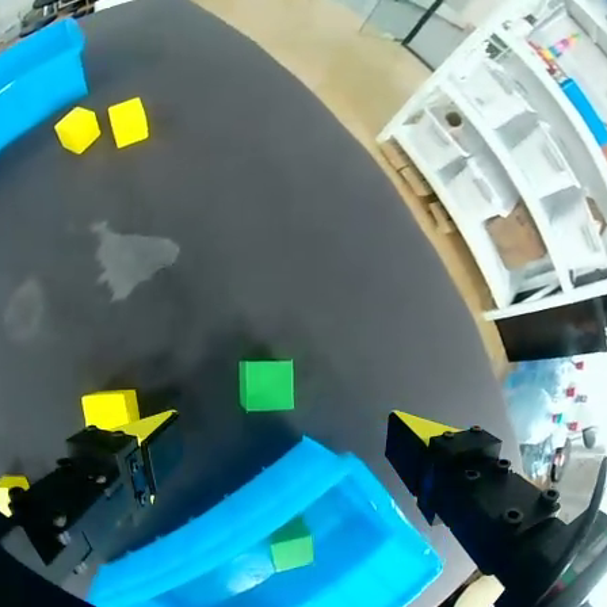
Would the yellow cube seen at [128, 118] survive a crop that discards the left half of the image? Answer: no
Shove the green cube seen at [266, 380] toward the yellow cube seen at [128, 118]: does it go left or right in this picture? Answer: left
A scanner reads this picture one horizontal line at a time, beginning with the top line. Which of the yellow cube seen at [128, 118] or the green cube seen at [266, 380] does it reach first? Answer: the yellow cube
